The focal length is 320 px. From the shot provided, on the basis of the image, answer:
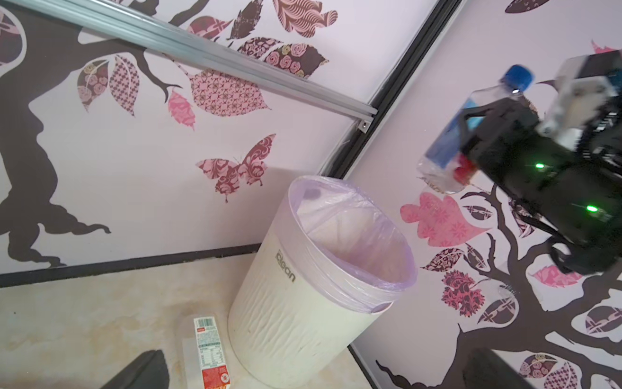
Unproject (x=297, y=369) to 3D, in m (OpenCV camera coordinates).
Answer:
(-0.024, 0.284, 0.559)

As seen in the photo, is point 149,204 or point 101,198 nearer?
point 101,198

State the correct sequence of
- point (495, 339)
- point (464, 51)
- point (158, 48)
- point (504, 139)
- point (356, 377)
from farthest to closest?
point (356, 377)
point (464, 51)
point (495, 339)
point (158, 48)
point (504, 139)

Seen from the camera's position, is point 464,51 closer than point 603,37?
No

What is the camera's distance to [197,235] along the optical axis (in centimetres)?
74.1

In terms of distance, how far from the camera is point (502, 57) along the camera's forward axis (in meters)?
0.61

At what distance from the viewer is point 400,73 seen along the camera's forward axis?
733 millimetres

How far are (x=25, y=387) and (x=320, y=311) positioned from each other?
0.39 meters

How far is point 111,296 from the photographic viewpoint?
55.8 centimetres

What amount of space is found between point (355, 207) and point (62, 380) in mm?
536

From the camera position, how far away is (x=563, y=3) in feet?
1.80

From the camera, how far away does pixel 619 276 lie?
49.4 centimetres

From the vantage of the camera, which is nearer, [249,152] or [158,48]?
[158,48]

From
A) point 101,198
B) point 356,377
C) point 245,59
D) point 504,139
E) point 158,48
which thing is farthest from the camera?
point 356,377

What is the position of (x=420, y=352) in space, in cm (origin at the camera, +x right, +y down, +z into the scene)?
(24.4, 32.8, 71.3)

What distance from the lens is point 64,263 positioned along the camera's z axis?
22.35 inches

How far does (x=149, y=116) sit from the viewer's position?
508 millimetres

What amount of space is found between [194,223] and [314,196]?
28.8 cm

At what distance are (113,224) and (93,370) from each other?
9.14 inches

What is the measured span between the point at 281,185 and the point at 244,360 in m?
0.39

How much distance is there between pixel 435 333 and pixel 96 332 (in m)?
0.64

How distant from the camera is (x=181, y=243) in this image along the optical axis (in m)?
0.72

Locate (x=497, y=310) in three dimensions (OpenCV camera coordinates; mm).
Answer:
(356, 207, 608)
